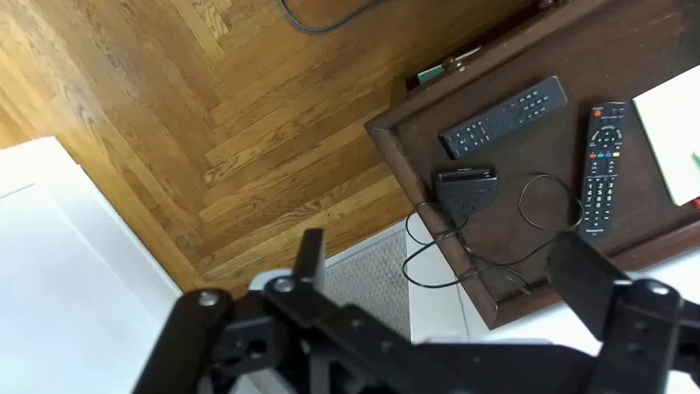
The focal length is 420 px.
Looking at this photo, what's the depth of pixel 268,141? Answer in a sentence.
The distance from the camera to pixel 268,141 is 138.6cm.
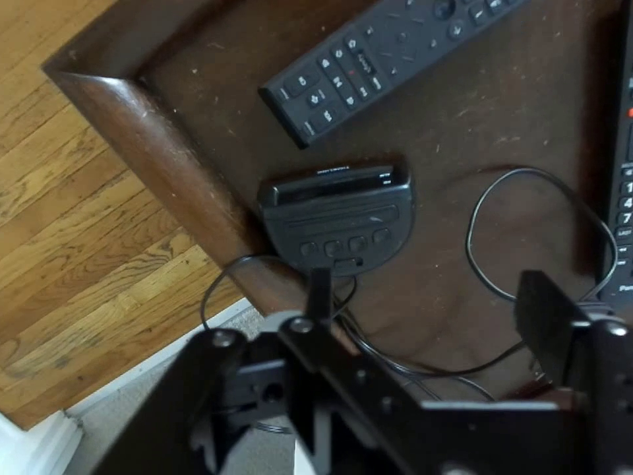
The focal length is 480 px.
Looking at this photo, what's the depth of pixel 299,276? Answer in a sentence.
The distance from the camera to pixel 299,276 is 33.7cm.
